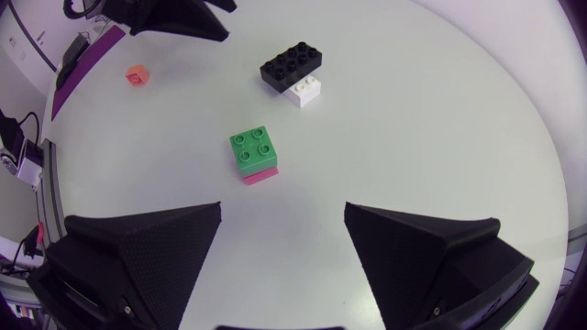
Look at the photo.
What's the distance from my viewpoint to the spot at [309, 98] (inches)? 8.9 in.
Guess how far the spot at [348, 261] is from the lens. Use inches. 6.4 in.
The spot at [290, 138] is how far from the spot at [292, 192] (inches)? 2.2 in.
I'd like the distance from the camera to the spot at [292, 192]. Use inches. 7.5 in.
Depth order question: does the spot at [290, 138] come after the spot at [455, 65] going away from the camera? Yes or no? No.
Give me the range from the camera to the spot at [377, 154]. Use inches. 7.8 in.
In this picture, how far from the camera is the spot at [208, 199] (inches)? 7.6 in.
Tell me the distance between the spot at [348, 261] and the spot at [309, 98]. Use inches. 6.8 in.
